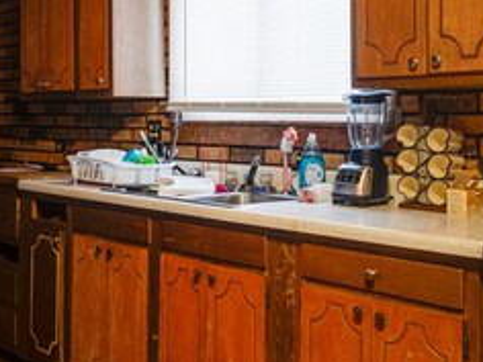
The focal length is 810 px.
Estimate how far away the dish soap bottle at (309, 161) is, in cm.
305.7
